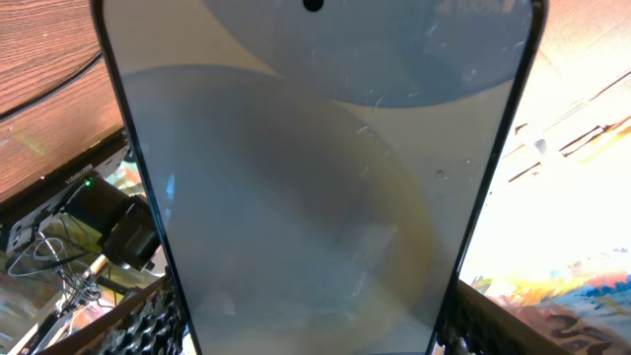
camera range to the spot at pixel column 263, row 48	2.4 in.
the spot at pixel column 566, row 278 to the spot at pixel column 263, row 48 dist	55.5 in.
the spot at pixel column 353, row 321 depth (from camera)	3.6 in.
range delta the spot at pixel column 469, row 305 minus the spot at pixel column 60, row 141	-11.3 in.
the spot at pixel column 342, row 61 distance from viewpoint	2.4 in.
